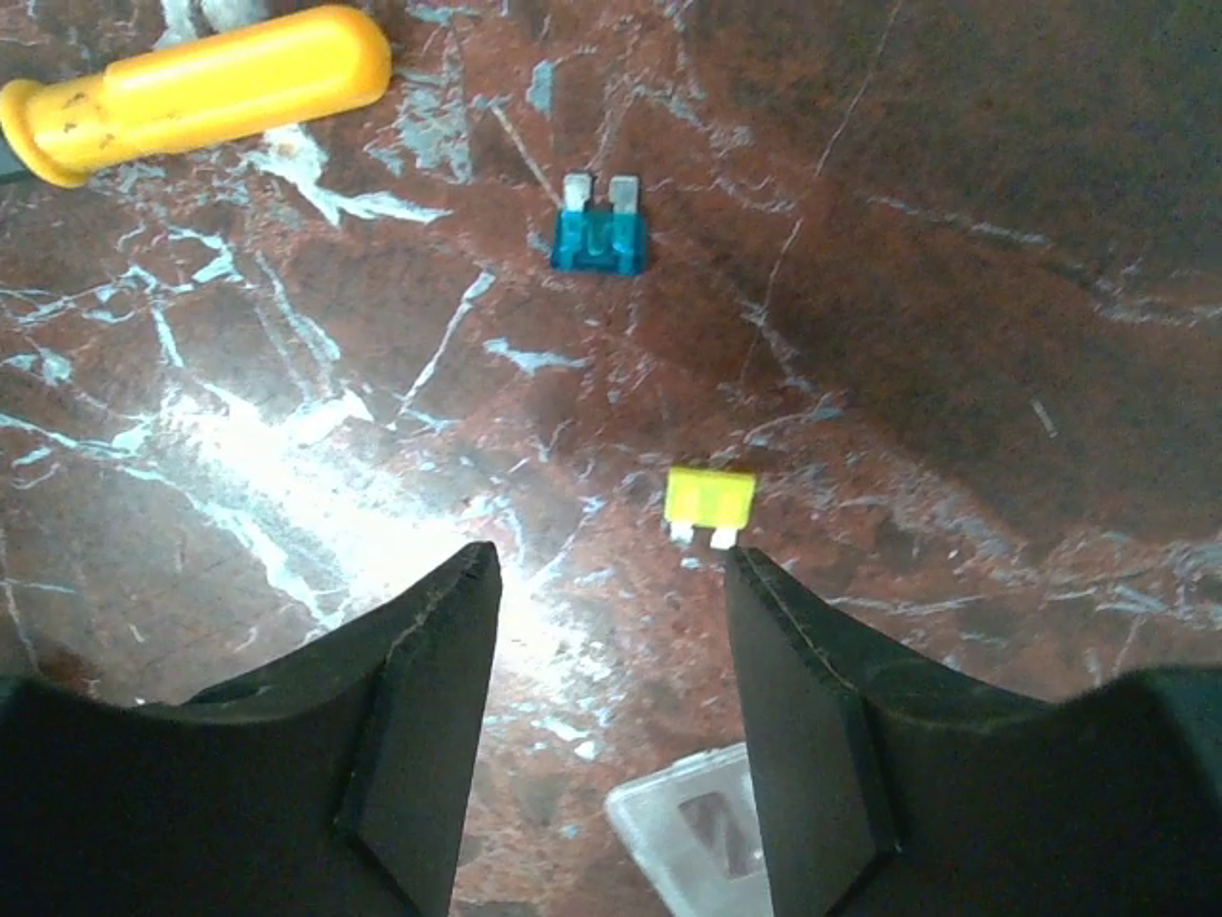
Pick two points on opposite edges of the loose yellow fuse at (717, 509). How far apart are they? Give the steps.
True size ≈ 1.9 cm
Endpoints: (665, 504), (749, 512)
Size in the image = sqrt((749 - 665)^2 + (512 - 504)^2) = 84 px
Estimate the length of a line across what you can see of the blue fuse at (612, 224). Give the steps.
True size ≈ 1.8 cm
Endpoints: (556, 221), (646, 226)
Size in the image = sqrt((646 - 556)^2 + (226 - 221)^2) = 90 px
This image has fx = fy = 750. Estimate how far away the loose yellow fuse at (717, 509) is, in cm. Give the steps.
Depth = focal length * true size / size in the image = 750 * 1.9 / 84 = 17.0 cm
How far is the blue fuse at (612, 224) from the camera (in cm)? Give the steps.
Depth = focal length * true size / size in the image = 750 * 1.8 / 90 = 15.0 cm
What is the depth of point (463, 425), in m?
0.170
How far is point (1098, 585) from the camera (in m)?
0.167
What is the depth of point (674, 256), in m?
0.152
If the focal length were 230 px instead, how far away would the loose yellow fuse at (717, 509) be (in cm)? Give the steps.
Depth = focal length * true size / size in the image = 230 * 1.9 / 84 = 5.2 cm
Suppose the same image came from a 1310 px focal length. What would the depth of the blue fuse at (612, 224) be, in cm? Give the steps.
Depth = focal length * true size / size in the image = 1310 * 1.8 / 90 = 26.2 cm
